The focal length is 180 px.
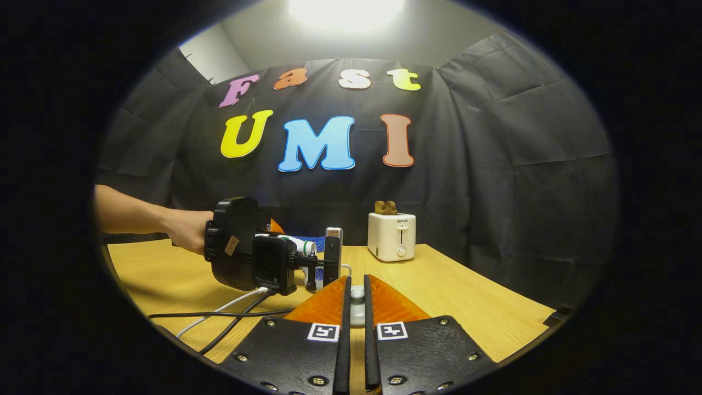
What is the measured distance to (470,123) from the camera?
607 mm

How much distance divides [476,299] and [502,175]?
0.546 metres

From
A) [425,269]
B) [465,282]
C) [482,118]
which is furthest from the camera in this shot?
[482,118]

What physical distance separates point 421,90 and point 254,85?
1151 millimetres

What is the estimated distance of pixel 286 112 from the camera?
0.806 meters

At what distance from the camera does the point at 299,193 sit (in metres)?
0.770

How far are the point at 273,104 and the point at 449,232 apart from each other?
48.09 inches

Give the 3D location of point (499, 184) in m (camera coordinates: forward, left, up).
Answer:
(0.491, -0.564, 0.075)

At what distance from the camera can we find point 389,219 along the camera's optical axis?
50.6 cm

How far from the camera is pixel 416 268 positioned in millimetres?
437

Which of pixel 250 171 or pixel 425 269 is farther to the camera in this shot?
pixel 250 171

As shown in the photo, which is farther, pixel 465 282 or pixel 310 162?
pixel 310 162

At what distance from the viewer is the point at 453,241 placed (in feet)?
2.086

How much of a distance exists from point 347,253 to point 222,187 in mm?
774

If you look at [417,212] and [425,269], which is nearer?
[425,269]

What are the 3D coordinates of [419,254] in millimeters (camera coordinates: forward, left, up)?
(561, -236, -213)

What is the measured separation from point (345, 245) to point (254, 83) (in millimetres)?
1402

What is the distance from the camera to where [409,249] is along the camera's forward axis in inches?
19.66

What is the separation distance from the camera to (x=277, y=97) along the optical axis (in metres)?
0.824

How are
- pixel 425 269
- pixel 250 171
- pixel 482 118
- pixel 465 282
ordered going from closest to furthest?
pixel 465 282
pixel 425 269
pixel 482 118
pixel 250 171

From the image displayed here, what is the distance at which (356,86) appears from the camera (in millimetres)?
820

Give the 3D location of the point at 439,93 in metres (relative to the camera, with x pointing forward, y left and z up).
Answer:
(0.740, -0.507, 0.721)

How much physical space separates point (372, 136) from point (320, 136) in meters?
0.252
